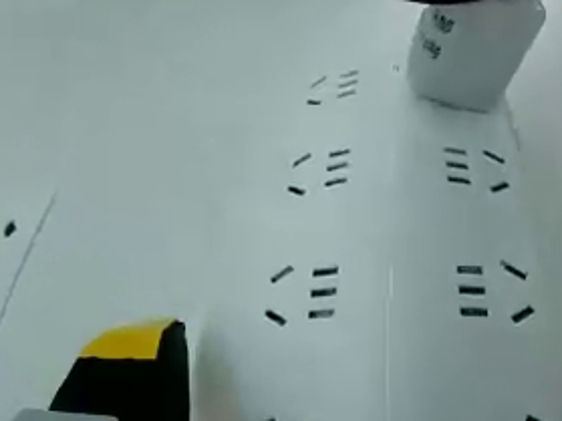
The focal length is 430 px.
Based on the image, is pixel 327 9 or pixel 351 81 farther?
pixel 327 9

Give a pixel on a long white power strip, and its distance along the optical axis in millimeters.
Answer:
(393,317), 109 millimeters

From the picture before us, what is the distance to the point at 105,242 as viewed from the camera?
0.630 ft

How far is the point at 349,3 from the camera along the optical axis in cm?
27.8

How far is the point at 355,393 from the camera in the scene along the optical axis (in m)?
0.099

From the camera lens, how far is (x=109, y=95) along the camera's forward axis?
0.877 feet

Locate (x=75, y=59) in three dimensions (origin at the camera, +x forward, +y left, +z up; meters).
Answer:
(0.318, 0.183, 0.112)

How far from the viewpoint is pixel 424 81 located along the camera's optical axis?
0.468 feet

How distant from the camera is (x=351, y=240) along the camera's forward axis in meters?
0.126

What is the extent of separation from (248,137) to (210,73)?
0.070 m

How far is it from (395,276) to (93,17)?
394 mm

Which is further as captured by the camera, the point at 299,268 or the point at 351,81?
the point at 351,81

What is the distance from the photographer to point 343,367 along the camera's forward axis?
0.342ft

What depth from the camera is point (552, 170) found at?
0.515ft

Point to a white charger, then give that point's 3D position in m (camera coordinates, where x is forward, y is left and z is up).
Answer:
(474, 45), at (0.125, -0.064, 0.055)

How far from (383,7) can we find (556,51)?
12.4 cm

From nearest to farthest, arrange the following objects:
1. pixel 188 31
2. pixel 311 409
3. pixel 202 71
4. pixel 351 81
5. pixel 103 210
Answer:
pixel 311 409 < pixel 351 81 < pixel 103 210 < pixel 202 71 < pixel 188 31

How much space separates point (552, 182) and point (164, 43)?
27.2 centimetres

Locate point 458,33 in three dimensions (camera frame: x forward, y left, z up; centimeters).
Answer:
(12.3, -5.7, 5.8)
